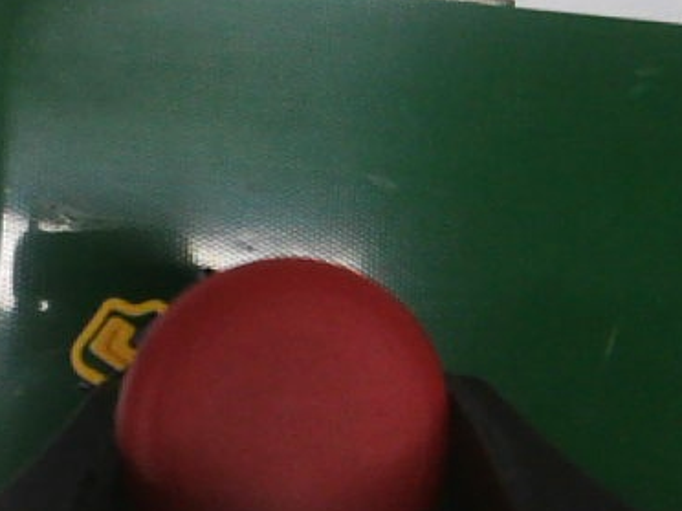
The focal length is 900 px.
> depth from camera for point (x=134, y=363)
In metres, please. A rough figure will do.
0.11 m
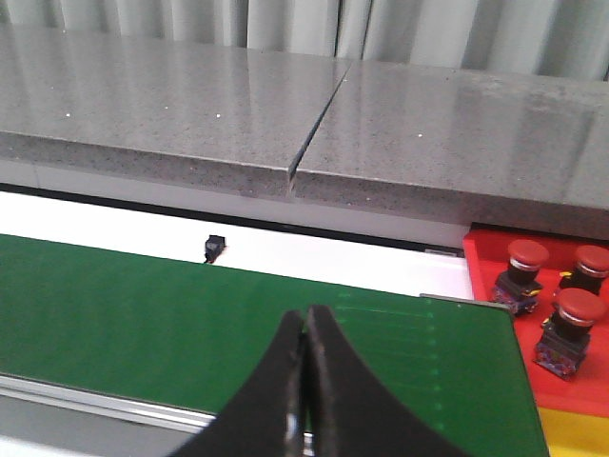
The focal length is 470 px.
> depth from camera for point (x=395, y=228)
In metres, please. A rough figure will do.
0.59 m
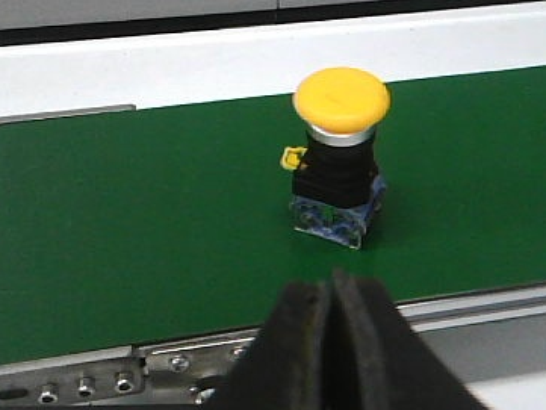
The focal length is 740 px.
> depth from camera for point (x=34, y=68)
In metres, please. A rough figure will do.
0.55 m
